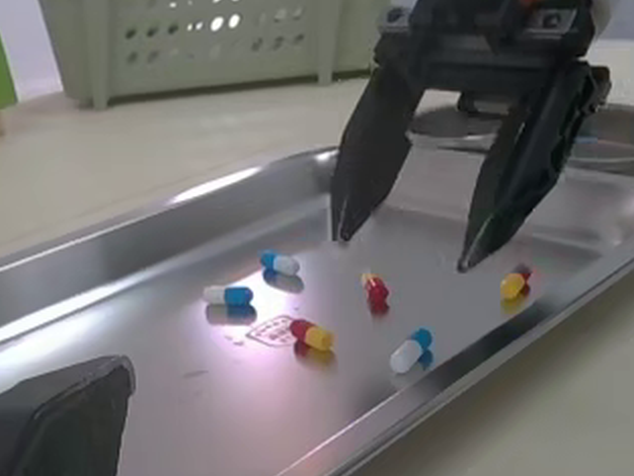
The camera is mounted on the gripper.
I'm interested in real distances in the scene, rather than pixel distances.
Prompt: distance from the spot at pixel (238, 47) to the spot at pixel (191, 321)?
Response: 0.466 metres

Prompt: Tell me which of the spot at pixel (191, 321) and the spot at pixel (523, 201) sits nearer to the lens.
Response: the spot at pixel (523, 201)

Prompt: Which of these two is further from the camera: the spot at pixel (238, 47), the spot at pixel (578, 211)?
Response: the spot at pixel (238, 47)

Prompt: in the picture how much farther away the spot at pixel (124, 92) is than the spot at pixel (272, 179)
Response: 0.327 metres

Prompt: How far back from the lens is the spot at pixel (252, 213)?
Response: 0.396 metres

